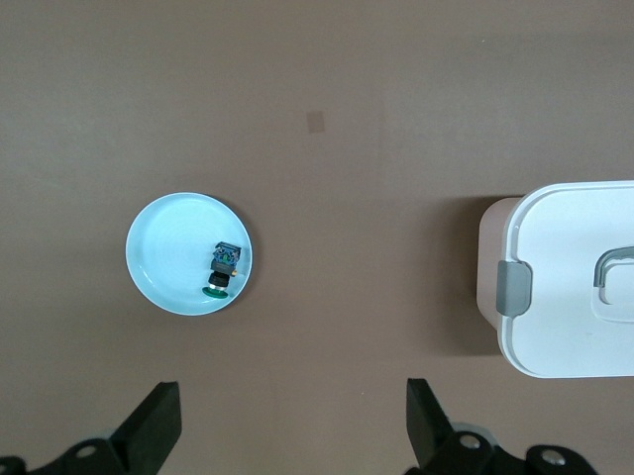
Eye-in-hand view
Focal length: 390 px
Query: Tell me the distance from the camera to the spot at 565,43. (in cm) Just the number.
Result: 54.3
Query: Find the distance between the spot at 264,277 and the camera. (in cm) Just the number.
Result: 58.9
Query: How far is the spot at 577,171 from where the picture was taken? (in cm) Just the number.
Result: 57.1
